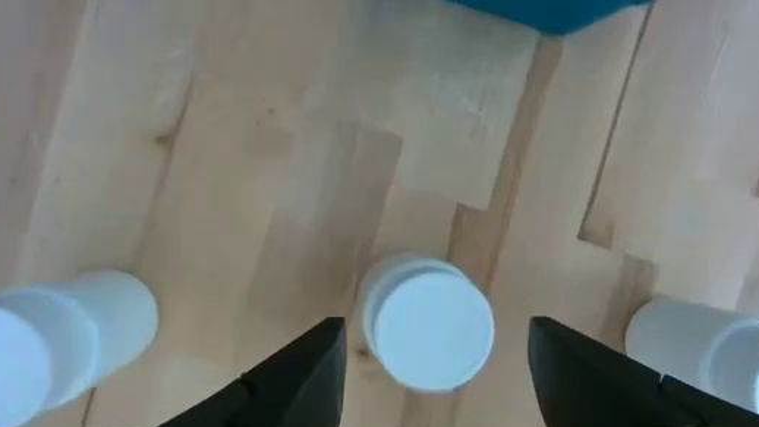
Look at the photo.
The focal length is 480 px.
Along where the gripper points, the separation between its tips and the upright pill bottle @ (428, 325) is 23 millimeters.
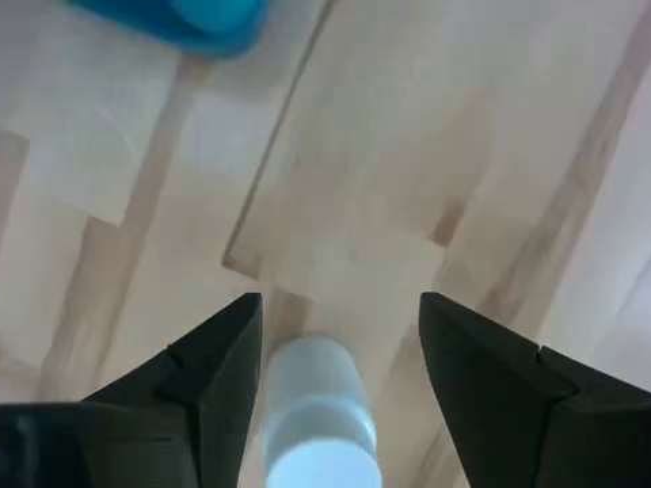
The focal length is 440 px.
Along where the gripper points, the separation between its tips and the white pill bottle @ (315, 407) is 18 millimeters.
